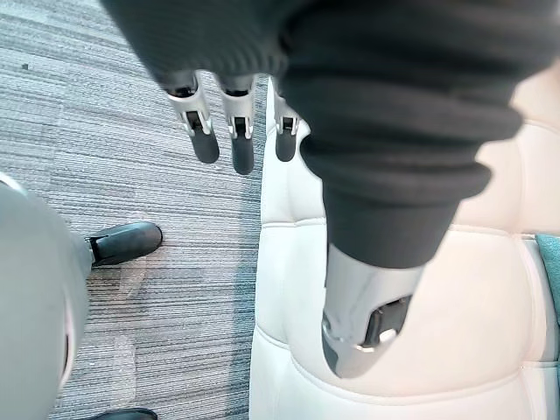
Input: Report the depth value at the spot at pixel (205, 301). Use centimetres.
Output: About 61 cm from the camera.
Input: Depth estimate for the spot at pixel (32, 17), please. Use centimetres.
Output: It's 56 cm away.
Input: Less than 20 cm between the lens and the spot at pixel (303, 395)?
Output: no
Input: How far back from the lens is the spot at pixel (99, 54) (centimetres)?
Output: About 59 cm from the camera.
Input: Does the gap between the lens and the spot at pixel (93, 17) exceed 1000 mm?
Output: no
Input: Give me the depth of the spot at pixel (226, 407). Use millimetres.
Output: Its depth is about 598 mm.
